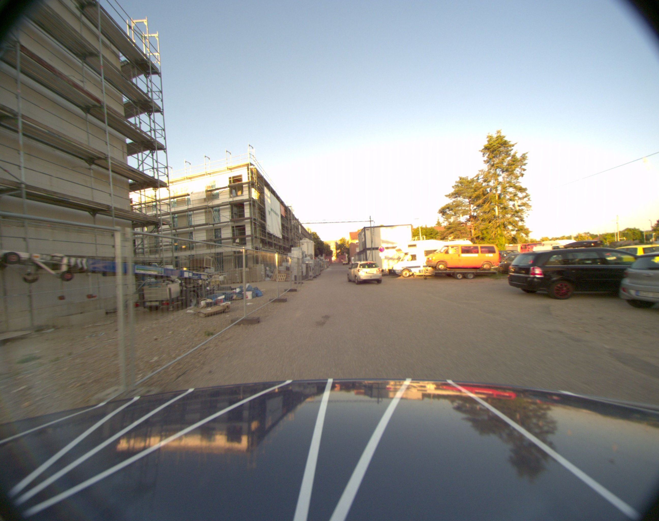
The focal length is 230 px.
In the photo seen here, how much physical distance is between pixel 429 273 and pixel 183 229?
2955 cm

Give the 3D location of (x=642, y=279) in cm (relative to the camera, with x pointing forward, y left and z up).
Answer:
(555, -748, -39)

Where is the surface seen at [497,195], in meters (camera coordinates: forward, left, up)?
(35.00, -25.16, 10.23)

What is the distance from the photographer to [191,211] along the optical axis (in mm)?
28985

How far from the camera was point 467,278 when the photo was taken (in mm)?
16041

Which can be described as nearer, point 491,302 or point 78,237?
point 491,302

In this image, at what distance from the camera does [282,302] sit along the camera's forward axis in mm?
9272

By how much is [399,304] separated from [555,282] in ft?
16.0

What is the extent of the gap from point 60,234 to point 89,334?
4326mm

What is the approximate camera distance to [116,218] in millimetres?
9919

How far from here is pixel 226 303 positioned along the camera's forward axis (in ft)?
32.1

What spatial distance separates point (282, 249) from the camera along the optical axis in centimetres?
4218

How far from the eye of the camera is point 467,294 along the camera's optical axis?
10144mm

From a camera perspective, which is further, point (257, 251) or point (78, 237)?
point (257, 251)

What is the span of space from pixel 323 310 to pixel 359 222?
21418 mm

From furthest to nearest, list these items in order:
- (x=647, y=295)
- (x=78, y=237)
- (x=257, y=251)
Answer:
(x=257, y=251) > (x=78, y=237) > (x=647, y=295)

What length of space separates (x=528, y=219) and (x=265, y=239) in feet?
125

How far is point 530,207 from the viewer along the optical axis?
31675 millimetres

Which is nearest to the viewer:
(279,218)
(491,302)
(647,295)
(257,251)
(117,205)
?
(647,295)

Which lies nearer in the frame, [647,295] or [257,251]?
[647,295]

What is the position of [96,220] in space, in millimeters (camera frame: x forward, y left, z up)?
(9665, 9772, 1779)

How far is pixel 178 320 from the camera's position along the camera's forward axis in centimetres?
726

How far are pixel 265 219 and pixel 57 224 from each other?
69.7 ft
